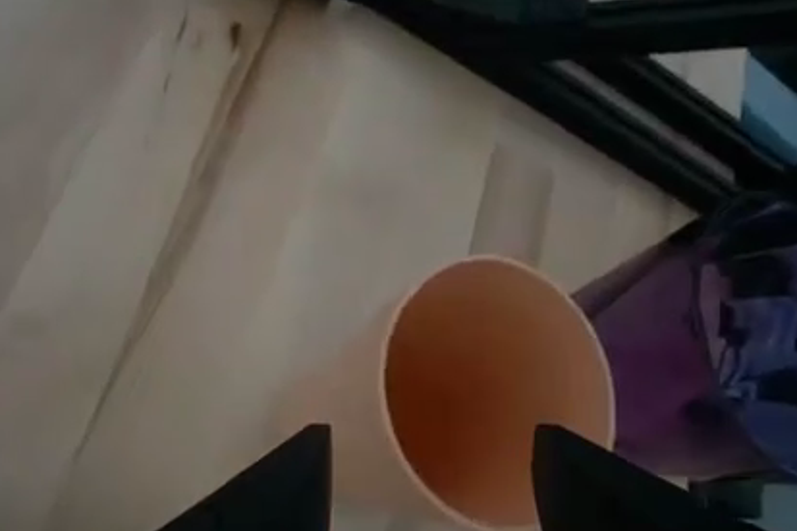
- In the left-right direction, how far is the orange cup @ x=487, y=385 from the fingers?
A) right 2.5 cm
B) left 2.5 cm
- A
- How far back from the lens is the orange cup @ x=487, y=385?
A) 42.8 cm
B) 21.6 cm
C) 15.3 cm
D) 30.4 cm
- B
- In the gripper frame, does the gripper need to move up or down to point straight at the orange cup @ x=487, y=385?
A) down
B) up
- A
